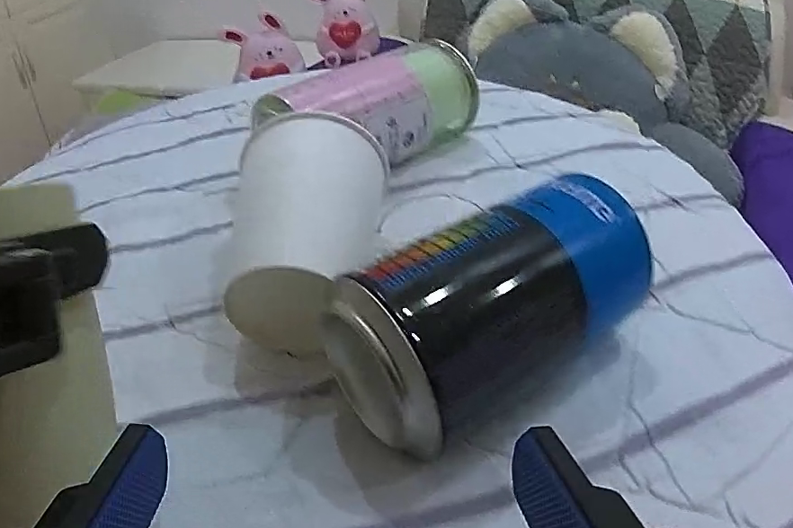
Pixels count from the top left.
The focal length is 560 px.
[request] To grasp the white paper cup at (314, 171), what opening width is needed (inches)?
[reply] 2.2 inches.
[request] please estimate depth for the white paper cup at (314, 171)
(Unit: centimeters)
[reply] 21.8 centimeters.
